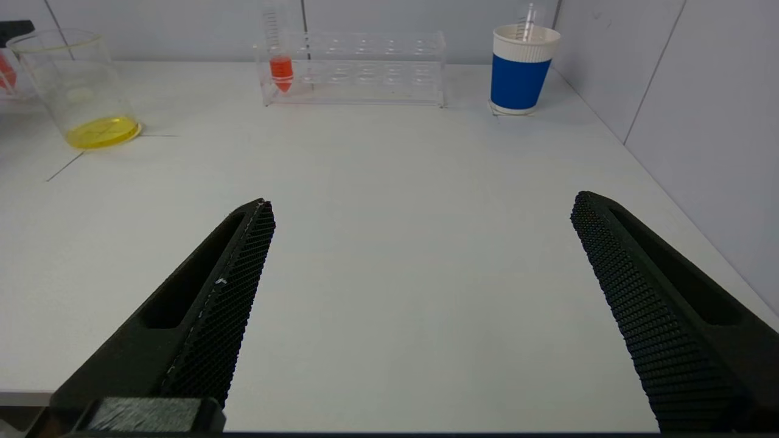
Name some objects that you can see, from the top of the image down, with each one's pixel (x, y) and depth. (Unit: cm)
1. blue paper cup: [520, 67], 45.7 cm
2. clear test tube rack: [328, 67], 59.7 cm
3. clear plastic beaker: [72, 72], 38.3 cm

